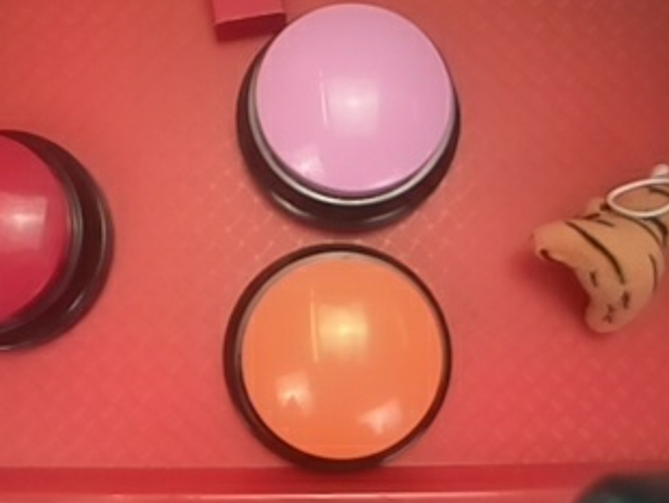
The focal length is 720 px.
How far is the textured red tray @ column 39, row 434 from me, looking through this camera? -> 28.0 centimetres, roughly.
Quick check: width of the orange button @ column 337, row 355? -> My estimate is 8.0 centimetres.
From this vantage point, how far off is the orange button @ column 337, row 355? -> It's 24.9 centimetres away.
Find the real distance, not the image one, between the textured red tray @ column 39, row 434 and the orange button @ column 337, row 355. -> That's roughly 12.5 centimetres.
